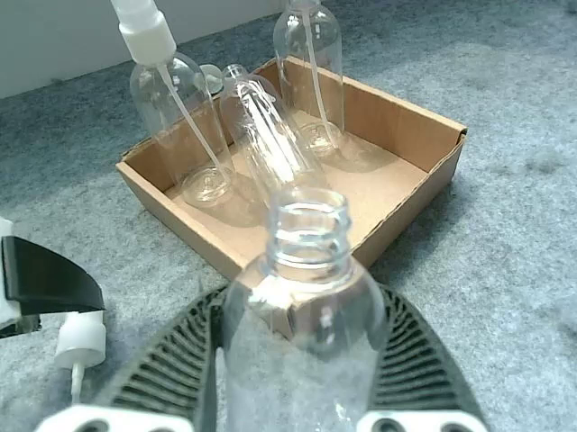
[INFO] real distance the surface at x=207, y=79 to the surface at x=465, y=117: 207 millimeters
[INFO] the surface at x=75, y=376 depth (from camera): 199 millimeters
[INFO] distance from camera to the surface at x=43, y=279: 163 millimeters
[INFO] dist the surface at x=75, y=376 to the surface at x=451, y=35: 403 millimeters
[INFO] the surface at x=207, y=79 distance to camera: 337 millimeters
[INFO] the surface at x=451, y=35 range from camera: 388 millimeters
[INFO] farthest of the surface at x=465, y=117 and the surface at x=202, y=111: The surface at x=465, y=117
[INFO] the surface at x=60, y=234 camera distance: 275 millimeters
